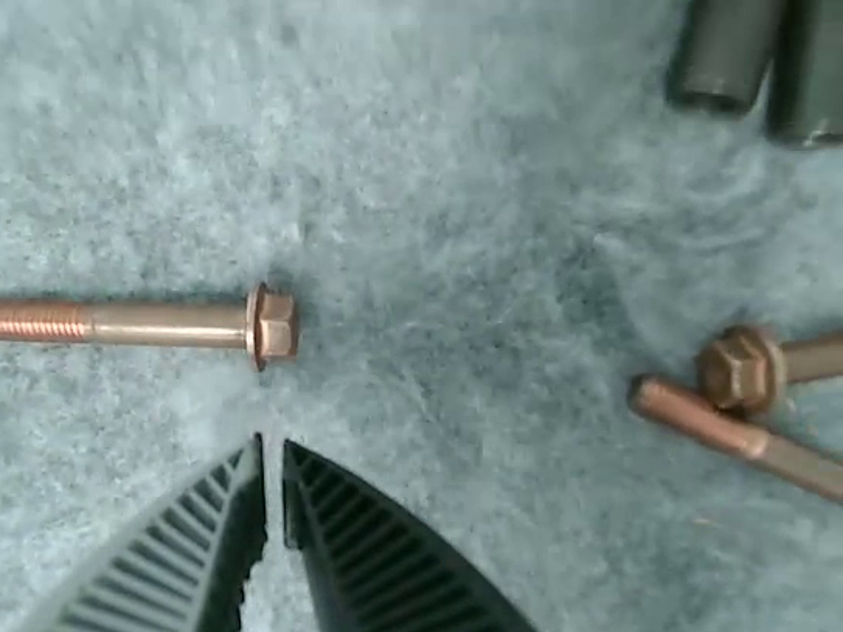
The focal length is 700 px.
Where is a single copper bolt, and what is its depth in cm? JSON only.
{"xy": [137, 325], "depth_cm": 15.9}
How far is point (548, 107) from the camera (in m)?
0.160
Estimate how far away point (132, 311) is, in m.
0.159
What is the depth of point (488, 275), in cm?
16.4
